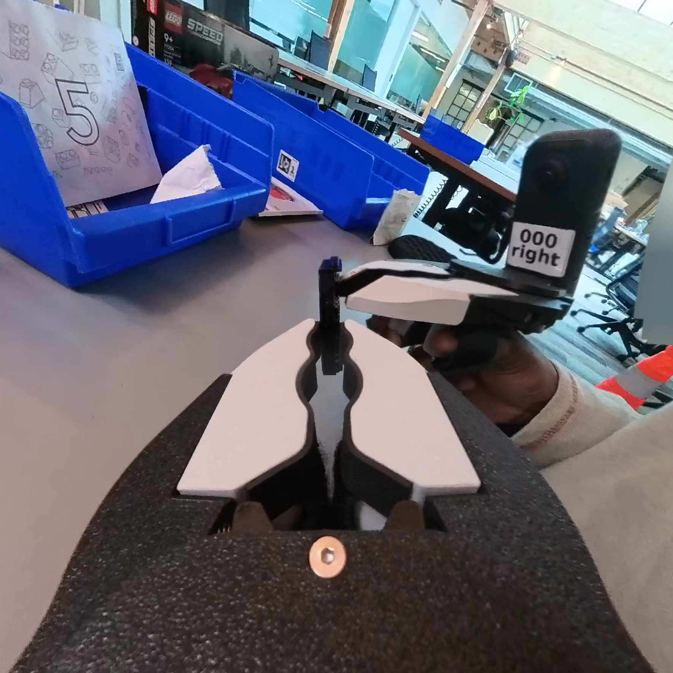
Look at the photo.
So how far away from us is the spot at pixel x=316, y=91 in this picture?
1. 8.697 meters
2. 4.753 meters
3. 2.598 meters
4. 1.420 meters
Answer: 3. 2.598 meters
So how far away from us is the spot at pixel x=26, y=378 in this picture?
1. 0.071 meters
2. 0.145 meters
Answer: 2. 0.145 meters
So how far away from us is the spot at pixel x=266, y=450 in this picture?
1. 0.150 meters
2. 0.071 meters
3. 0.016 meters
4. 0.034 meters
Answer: 2. 0.071 meters
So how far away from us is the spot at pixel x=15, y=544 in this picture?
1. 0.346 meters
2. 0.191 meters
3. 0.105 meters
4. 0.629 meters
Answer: 3. 0.105 meters
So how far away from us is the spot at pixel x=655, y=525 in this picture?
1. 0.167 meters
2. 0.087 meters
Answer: 1. 0.167 meters
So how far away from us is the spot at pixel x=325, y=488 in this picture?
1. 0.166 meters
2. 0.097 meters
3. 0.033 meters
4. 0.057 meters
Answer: 1. 0.166 meters
